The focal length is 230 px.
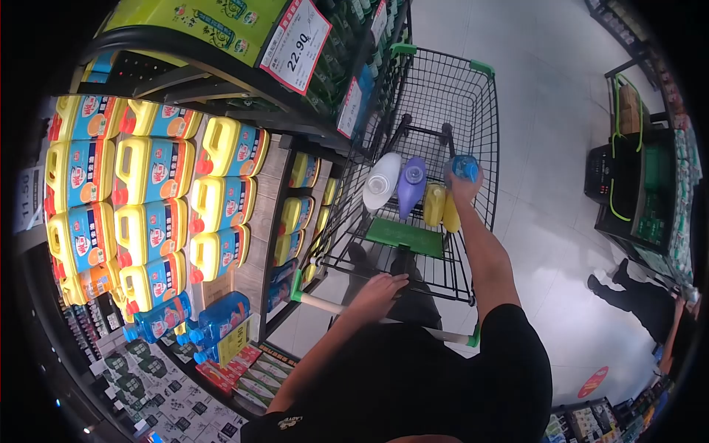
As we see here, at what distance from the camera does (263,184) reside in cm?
62.5

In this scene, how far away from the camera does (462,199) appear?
0.58m

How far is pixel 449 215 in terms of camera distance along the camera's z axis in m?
0.80

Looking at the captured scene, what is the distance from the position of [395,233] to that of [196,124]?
0.68 metres

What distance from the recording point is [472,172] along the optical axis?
1.952ft

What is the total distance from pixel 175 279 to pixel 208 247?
0.15 meters

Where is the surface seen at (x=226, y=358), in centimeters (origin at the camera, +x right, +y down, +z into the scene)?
(-44.9, 41.1, 57.2)

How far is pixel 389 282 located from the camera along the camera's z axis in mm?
526

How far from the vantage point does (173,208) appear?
416 mm

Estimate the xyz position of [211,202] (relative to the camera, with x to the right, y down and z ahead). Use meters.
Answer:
(-0.368, -0.080, 0.467)

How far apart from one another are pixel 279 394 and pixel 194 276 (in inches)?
14.66

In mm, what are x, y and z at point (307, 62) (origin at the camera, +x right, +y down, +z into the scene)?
(-78, -251, 252)

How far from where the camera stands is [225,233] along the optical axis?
547 mm

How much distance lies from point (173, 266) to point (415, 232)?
29.61 inches

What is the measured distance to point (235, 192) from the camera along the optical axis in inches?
20.91

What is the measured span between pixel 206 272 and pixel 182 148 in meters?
0.33

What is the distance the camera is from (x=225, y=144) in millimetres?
431
